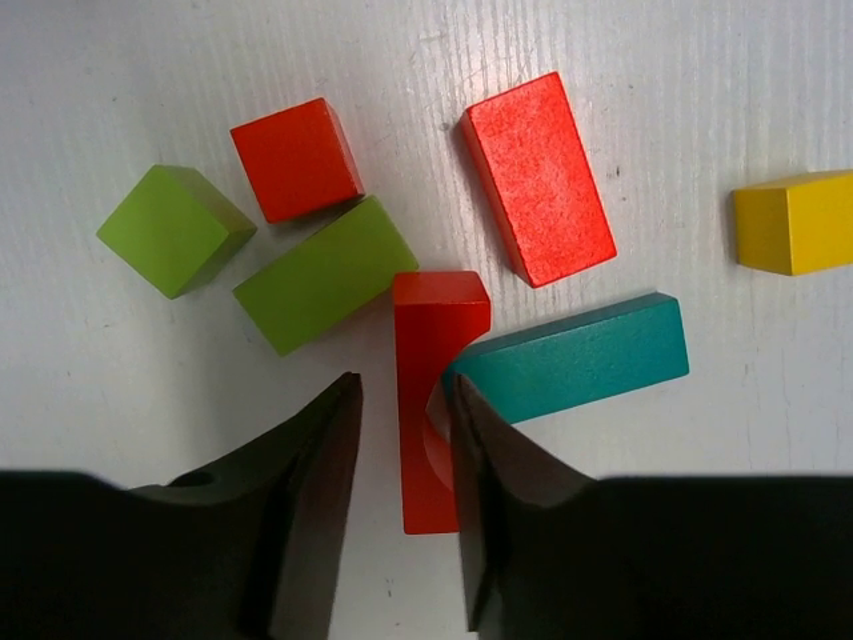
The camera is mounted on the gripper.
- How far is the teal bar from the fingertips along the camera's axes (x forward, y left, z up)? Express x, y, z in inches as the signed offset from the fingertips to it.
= (0.4, -2.5, 0.4)
